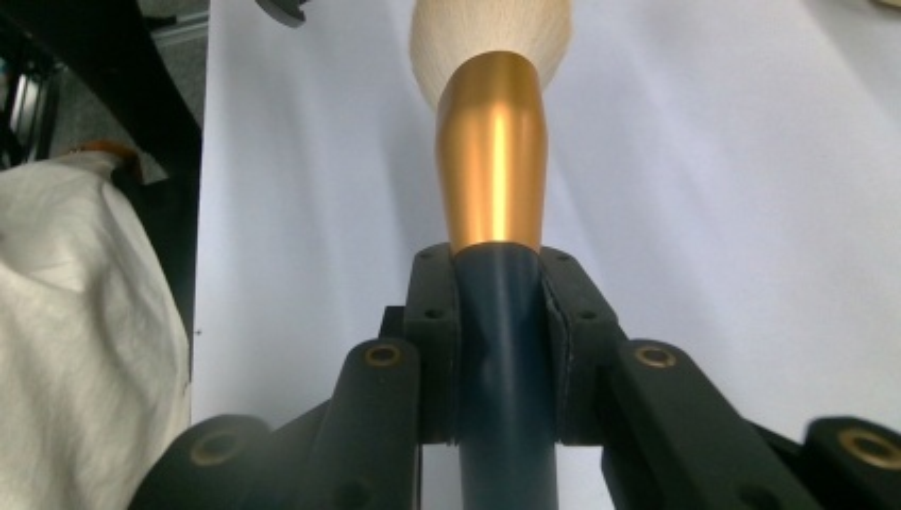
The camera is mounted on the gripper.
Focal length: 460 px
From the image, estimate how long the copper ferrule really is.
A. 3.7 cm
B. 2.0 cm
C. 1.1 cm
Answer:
A
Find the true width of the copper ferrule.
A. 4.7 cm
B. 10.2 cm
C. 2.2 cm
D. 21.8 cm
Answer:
C
